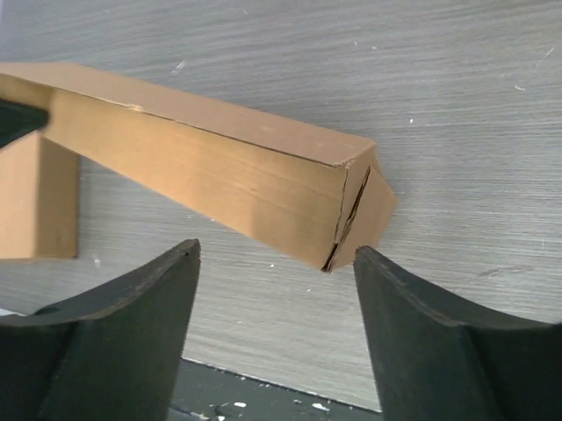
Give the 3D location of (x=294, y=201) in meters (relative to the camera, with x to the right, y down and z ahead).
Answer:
(0.006, -0.004, 0.169)

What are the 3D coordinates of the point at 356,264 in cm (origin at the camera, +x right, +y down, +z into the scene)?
(3.0, 2.2, 14.0)

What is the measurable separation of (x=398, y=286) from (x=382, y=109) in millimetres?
297

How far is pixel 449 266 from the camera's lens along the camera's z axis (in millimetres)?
320

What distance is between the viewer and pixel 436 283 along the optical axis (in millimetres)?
323

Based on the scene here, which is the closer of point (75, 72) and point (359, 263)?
point (359, 263)

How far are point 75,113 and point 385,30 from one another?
0.308m

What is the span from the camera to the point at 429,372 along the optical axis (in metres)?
0.072

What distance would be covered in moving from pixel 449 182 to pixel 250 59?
26.9cm

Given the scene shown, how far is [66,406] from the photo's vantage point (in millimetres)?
63

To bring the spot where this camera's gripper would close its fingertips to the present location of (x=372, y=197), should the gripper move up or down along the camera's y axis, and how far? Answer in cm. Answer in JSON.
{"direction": "up", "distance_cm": 2.5}

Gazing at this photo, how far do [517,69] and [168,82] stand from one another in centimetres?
40.1

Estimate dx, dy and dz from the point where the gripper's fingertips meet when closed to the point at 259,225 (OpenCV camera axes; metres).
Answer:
(-0.009, -0.010, 0.034)

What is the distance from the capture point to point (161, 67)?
46.9 centimetres

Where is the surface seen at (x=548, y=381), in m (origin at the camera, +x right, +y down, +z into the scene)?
(0.035, 0.023, 0.045)

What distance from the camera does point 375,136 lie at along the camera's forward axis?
355 millimetres

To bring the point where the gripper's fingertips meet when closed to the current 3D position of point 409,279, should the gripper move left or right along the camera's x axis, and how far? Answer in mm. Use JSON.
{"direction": "right", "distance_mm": 41}

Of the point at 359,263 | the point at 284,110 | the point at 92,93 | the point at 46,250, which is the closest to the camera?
the point at 359,263

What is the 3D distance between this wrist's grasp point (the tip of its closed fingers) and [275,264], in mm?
239

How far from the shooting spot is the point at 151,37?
480 millimetres

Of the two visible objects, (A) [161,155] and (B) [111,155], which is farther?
(B) [111,155]

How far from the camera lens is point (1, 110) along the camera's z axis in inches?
9.61

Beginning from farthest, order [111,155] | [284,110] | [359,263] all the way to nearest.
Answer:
[284,110] > [111,155] > [359,263]

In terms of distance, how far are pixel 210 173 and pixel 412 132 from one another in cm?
23.1

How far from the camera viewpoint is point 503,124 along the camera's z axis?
0.313 m

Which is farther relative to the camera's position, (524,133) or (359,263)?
(524,133)

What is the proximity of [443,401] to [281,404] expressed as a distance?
34.5cm
